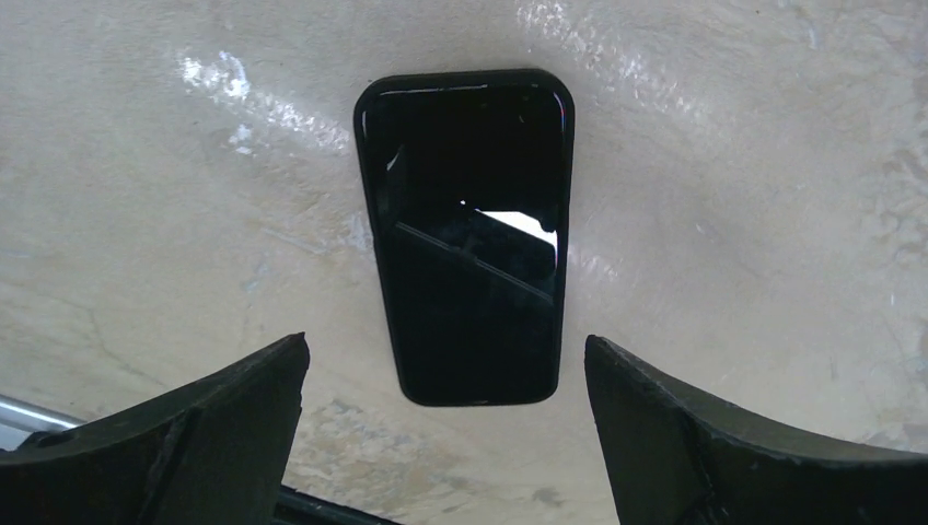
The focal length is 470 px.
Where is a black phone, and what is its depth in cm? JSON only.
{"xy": [465, 133], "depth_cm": 16.2}
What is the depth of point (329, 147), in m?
0.175
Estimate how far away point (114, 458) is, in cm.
6.7
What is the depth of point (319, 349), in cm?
22.4
